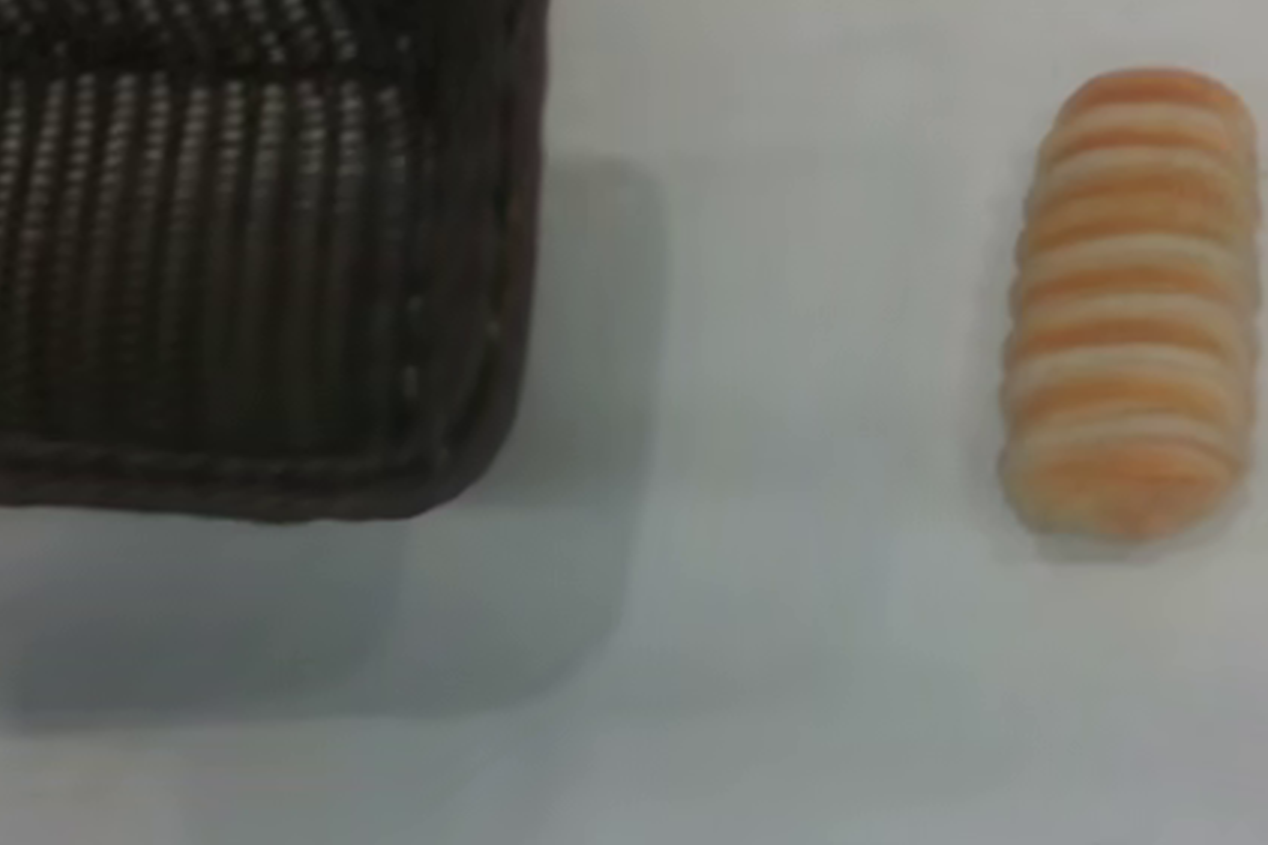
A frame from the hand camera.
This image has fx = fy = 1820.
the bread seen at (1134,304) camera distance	47.6 cm
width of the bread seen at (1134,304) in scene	6.5 cm
